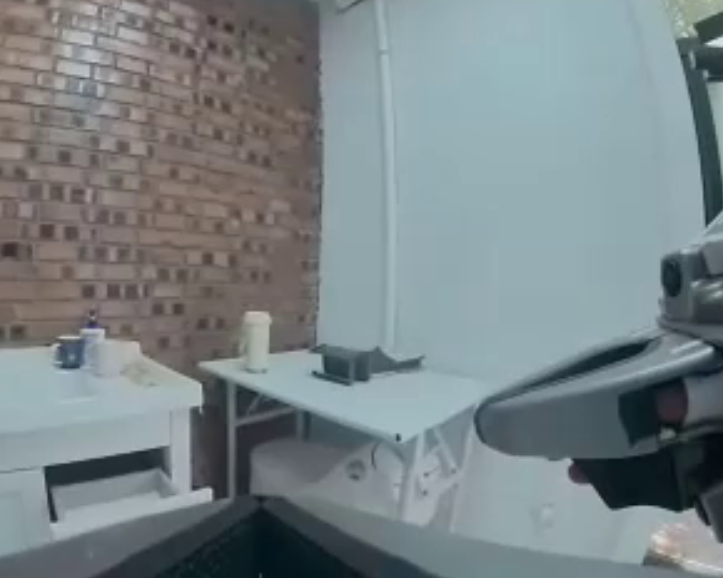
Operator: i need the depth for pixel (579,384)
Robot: Close to 14.3 cm.
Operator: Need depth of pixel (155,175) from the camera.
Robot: Maybe 113.5 cm.
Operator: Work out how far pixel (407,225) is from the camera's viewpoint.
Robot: 149.4 cm.
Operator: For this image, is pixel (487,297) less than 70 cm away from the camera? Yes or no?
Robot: No
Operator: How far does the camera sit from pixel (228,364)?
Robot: 121.3 cm or so.
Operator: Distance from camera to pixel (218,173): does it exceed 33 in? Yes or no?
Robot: Yes
